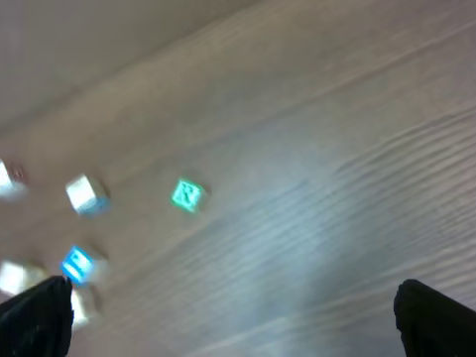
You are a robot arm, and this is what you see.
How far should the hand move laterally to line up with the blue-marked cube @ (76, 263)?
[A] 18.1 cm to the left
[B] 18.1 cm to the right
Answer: A
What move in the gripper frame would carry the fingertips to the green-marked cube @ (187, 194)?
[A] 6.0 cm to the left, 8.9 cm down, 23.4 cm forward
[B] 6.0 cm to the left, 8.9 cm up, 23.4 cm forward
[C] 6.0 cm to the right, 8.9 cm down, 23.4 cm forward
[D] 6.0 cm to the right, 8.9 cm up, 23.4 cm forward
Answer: A
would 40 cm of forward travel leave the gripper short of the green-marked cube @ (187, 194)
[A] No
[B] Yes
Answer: A
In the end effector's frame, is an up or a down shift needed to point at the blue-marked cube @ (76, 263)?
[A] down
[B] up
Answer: A
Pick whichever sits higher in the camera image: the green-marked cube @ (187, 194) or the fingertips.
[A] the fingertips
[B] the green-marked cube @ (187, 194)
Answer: B
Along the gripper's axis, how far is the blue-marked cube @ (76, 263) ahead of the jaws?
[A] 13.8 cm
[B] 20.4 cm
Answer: B
